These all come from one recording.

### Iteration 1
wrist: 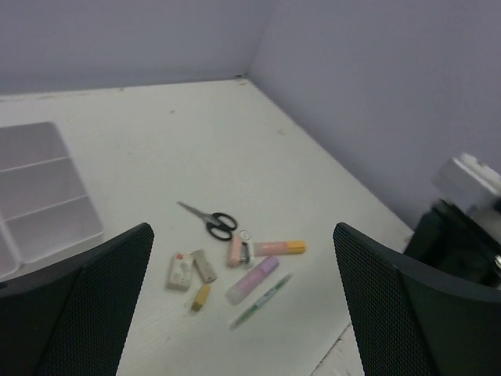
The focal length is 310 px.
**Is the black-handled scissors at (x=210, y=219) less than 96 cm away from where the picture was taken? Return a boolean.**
True


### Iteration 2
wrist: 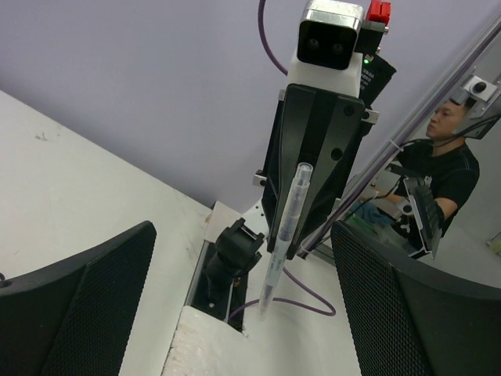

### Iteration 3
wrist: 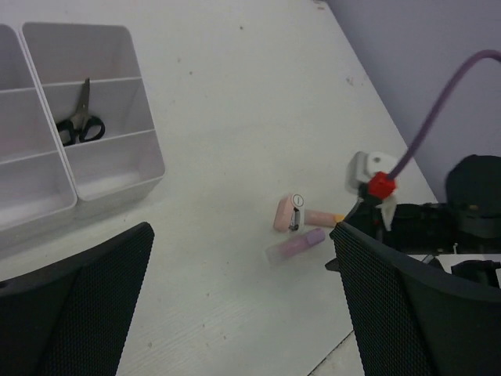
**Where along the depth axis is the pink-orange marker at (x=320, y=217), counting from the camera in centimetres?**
52.3

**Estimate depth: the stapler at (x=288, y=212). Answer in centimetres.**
47.5

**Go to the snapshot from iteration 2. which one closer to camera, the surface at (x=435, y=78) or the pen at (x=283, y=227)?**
pen at (x=283, y=227)

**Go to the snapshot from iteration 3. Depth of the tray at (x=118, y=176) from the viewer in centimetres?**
38.1

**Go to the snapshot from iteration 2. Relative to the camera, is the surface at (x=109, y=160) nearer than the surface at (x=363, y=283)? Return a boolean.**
False

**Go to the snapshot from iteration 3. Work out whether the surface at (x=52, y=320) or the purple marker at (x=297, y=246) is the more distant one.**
purple marker at (x=297, y=246)

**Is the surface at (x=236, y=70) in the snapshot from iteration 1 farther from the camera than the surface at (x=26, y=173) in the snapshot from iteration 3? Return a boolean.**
True

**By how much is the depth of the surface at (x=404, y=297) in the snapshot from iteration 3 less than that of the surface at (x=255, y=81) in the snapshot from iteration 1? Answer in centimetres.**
97.4

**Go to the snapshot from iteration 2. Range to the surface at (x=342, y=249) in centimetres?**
13.1

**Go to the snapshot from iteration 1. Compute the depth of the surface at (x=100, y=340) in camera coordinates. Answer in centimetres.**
9.8

